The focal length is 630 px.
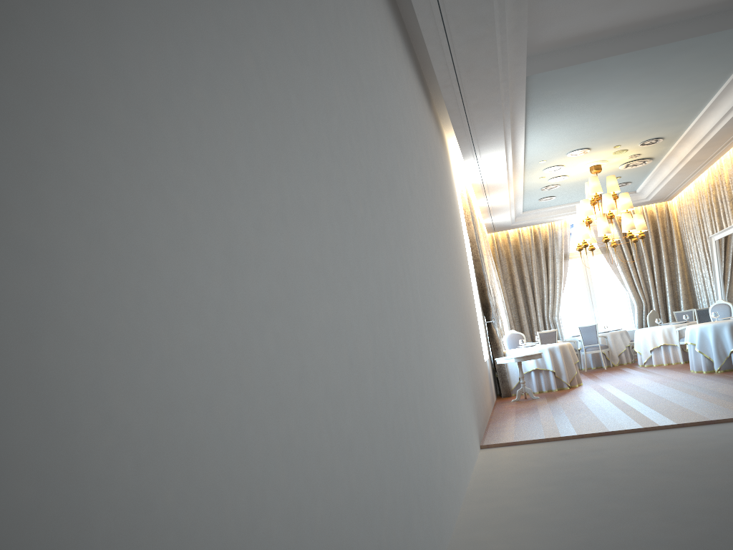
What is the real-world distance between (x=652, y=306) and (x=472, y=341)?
10.6 metres

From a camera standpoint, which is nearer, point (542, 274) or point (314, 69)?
point (314, 69)

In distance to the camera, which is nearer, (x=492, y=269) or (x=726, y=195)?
(x=726, y=195)

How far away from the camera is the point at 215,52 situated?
5.33ft

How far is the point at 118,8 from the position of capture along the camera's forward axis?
3.95ft

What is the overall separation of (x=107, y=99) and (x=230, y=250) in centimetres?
49

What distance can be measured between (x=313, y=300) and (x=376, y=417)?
0.79 meters

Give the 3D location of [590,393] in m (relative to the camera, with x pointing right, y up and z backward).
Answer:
(3.70, -1.95, -10.45)

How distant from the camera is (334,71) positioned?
2970 mm

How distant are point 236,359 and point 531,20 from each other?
6.75m

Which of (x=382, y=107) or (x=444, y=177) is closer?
(x=382, y=107)

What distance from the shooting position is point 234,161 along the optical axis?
1623 mm

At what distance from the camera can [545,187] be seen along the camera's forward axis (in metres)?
14.5

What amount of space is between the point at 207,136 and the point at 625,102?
30.8 ft

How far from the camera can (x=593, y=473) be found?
5.12m

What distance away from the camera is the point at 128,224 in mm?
1113

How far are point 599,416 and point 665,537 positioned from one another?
15.0ft

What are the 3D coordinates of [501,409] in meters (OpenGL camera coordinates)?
(2.12, -2.12, -9.98)

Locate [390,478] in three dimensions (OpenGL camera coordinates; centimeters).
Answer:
(10, -86, -268)

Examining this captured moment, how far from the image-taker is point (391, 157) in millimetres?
4223

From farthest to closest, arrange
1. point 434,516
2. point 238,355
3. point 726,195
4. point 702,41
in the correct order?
point 726,195, point 702,41, point 434,516, point 238,355

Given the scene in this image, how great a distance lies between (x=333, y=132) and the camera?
2.73 metres

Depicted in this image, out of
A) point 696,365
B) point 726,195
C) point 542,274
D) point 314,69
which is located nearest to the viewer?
point 314,69
